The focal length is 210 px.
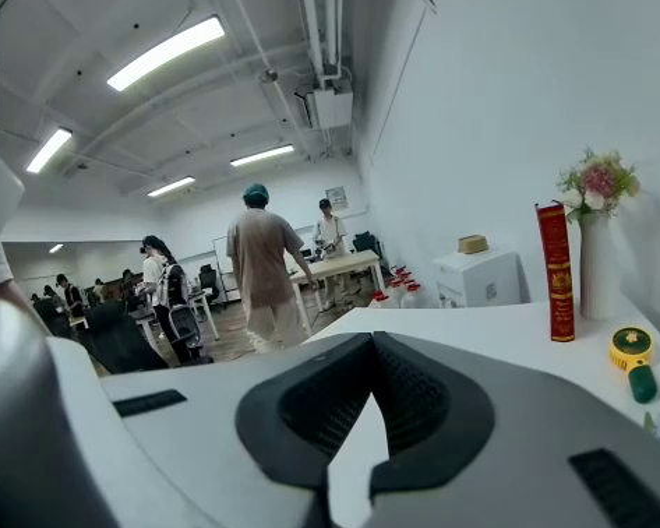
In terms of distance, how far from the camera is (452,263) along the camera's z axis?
785 mm

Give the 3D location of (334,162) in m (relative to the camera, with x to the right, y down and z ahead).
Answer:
(0.044, -2.584, 5.040)

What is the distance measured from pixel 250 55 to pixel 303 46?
68.8cm

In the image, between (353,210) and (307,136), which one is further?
(353,210)

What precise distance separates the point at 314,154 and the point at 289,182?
3.140ft

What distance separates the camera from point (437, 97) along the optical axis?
86.0cm

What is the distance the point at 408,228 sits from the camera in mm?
2257

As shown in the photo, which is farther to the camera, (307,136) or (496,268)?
(307,136)

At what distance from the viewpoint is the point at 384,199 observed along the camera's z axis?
9.939ft

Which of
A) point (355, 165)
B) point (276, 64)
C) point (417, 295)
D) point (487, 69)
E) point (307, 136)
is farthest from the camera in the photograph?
point (355, 165)

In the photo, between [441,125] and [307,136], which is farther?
[307,136]

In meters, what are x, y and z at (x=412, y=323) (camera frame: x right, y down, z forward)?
(0.251, 0.193, 0.629)

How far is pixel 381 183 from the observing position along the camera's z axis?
2992mm

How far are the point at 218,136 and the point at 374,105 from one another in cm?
328.2

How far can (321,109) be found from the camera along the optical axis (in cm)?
260.9

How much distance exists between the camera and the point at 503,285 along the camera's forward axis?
2.301 ft

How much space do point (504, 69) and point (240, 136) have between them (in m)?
4.696

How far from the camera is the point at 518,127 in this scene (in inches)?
17.70

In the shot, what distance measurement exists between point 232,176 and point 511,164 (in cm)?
596.4

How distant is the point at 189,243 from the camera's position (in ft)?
17.871

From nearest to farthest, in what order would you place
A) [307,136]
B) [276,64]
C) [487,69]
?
[487,69] < [276,64] < [307,136]

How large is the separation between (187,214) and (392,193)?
5530 millimetres

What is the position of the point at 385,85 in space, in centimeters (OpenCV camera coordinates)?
(48.2, -172.4, 155.5)
